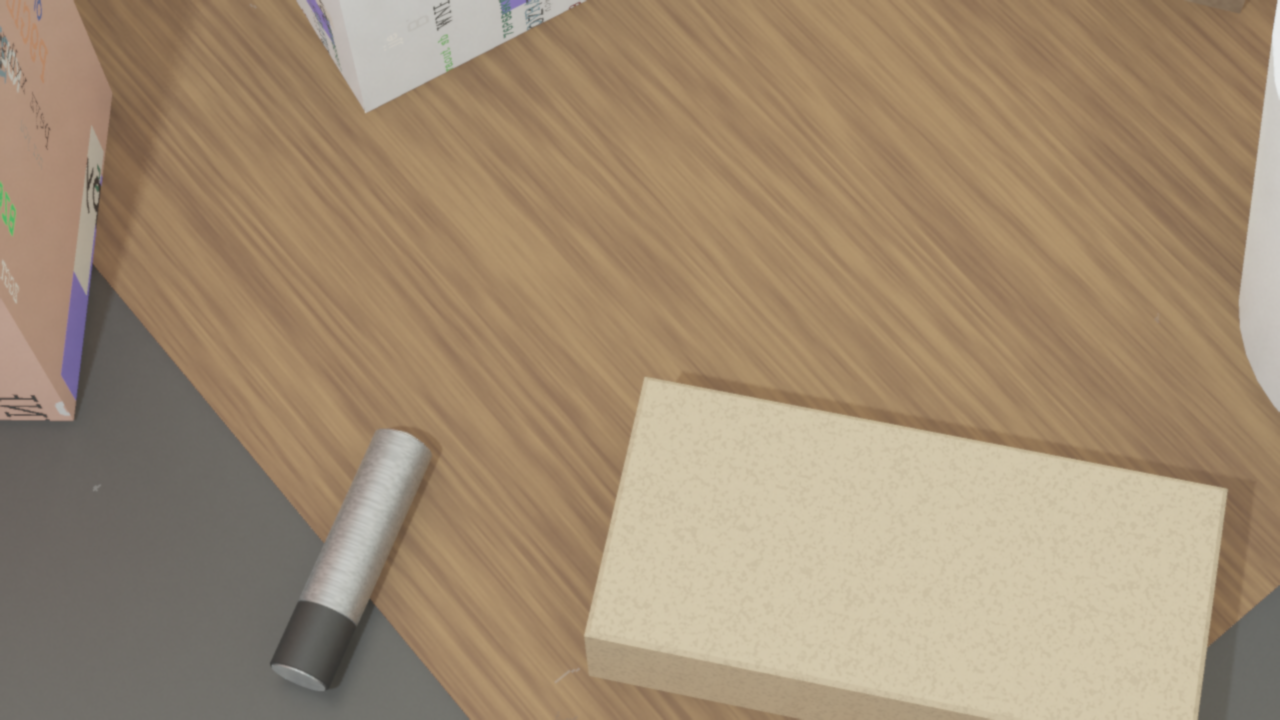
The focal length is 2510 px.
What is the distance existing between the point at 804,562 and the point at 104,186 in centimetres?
14.8

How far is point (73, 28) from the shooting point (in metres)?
0.428

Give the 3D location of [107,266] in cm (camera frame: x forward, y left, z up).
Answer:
(44.4, 9.4, 1.7)

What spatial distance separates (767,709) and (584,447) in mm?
56

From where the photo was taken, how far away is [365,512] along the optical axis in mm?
414

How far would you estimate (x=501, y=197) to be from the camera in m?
0.448

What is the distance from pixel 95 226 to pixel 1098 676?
0.628 ft

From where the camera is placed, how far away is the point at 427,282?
442 millimetres

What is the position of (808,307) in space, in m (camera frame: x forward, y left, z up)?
(0.439, -0.029, 0.009)

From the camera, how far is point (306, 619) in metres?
0.407

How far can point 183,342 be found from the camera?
43.8cm

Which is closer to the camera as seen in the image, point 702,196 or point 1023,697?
point 1023,697

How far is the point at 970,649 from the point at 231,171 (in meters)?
0.160

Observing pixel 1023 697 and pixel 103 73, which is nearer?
pixel 1023 697

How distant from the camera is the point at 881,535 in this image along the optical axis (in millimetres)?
397

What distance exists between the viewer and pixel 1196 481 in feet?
1.393

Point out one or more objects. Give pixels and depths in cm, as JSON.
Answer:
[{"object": "battery", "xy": [351, 560], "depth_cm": 41.1}]
